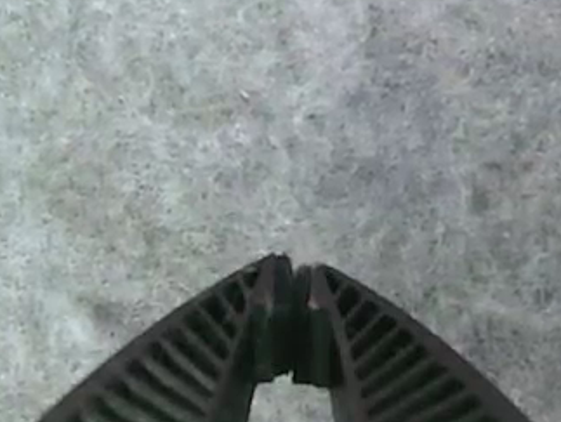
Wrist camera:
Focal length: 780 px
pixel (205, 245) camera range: 15.9cm
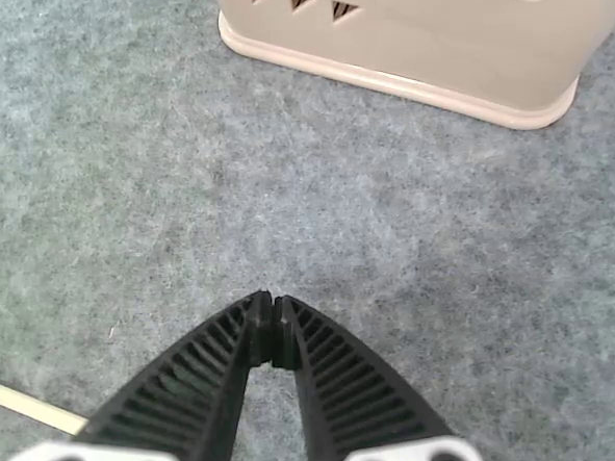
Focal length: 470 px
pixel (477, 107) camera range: 17.6cm
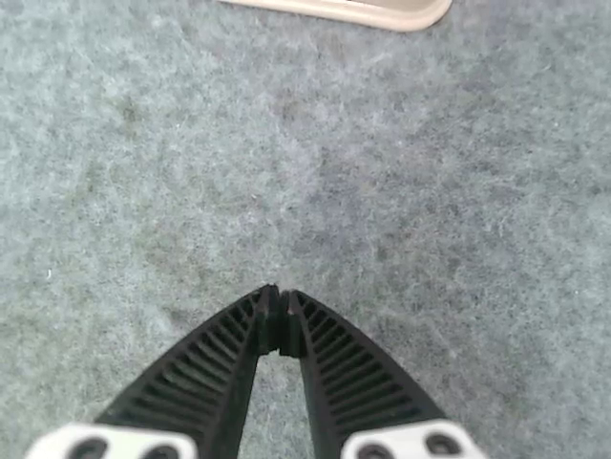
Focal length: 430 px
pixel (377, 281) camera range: 15.3cm
